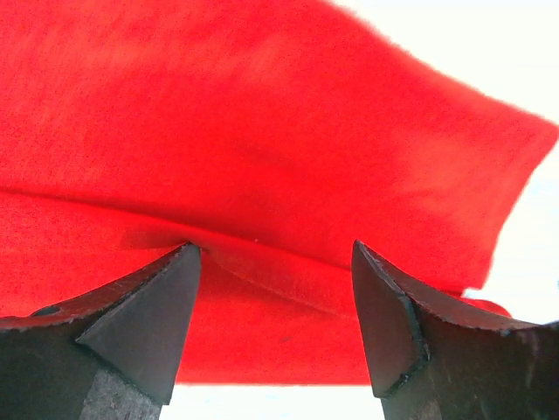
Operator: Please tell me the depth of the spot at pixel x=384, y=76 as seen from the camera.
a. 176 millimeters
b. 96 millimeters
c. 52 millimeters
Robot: a.
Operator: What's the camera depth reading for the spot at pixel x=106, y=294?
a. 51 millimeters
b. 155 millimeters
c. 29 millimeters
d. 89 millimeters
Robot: d.
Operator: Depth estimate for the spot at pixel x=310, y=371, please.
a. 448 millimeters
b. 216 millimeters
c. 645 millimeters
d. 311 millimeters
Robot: b.
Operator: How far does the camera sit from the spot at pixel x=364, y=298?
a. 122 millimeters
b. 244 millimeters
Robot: a.
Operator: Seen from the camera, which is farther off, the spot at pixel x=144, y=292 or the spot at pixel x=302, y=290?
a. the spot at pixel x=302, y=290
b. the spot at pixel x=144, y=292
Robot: a.
